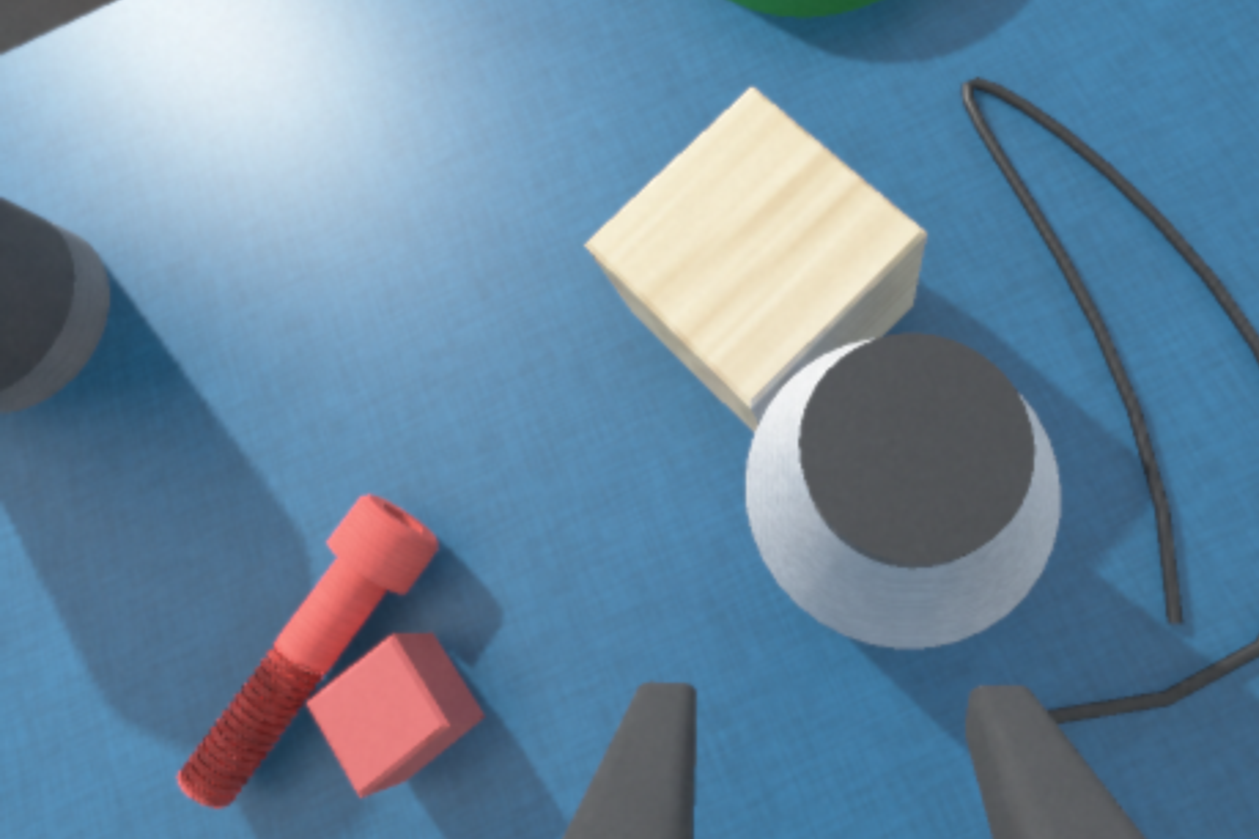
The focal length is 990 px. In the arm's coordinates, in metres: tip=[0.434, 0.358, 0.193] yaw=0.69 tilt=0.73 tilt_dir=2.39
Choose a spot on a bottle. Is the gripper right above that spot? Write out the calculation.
Bottle: at (903, 492)
Where the gripper would land if it went straight down: (842, 652)
Gap right in the image ≈ 0.009 m
Gap up in the image ≈ 0.024 m
Image right, in the arm's axes = (cos(yaw), sin(yaw)) = (cos(0.69), sin(0.69)) = (0.771, 0.637)
Image up, in the arm's axes = (-sin(yaw), cos(yaw)) = (-0.637, 0.771)
Move = gap right × image right + gap up × image up = 0.009 × (0.771, 0.637) + 0.024 × (-0.637, 0.771) = (-0.008, 0.024) m
Goal = tip + move = (0.434, 0.358) + (-0.008, 0.024) = (0.426, 0.382) m
Length of the move = √((-0.008)² + 0.024²) = 0.025 m
Lined up (within 0.02 m)? 0.025 ≥ 0.02, so no
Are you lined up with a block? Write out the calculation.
Block: at (761, 256)
Where the gripper would land if it went straight down: (842, 652)
Gap right in the image ≈ -0.015 m
Gap up in the image ≈ 0.087 m
Image right, in the arm's axes = (cos(yaw), sin(yaw)) = (cos(0.69), sin(0.69)) = (0.771, 0.637)
Image up, in the arm's axes = (-sin(yaw), cos(yaw)) = (-0.637, 0.771)
Move = gap right × image right + gap up × image up = -0.015 × (0.771, 0.637) + 0.087 × (-0.637, 0.771) = (-0.067, 0.058) m
Goal = tip + move = (0.434, 0.358) + (-0.067, 0.058) = (0.367, 0.416) m
Length of the move = √((-0.067)² + 0.058²) = 0.089 m
Lined up (within 0.02 m)? 0.089 ≥ 0.02, so no
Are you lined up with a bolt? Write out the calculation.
Bolt: at (308, 645)
Where the gripper would land if it went straight down: (842, 652)
Gap right in the image ≈ -0.136 m
Gap up in the image ≈ 0.001 m
Image right, in the arm's axes = (cos(yaw), sin(yaw)) = (cos(0.69), sin(0.69)) = (0.771, 0.637)
Image up, in the arm's axes = (-sin(yaw), cos(yaw)) = (-0.637, 0.771)
Move = gap right × image right + gap up × image up = -0.136 × (0.771, 0.637) + 0.001 × (-0.637, 0.771) = (-0.105, -0.086) m
Goal = tip + move = (0.434, 0.358) + (-0.105, -0.086) = (0.329, 0.272) m
Length of the move = √((-0.105)² + (-0.086)²) = 0.136 m
Lined up (within 0.02 m)? 0.136 ≥ 0.02, so no
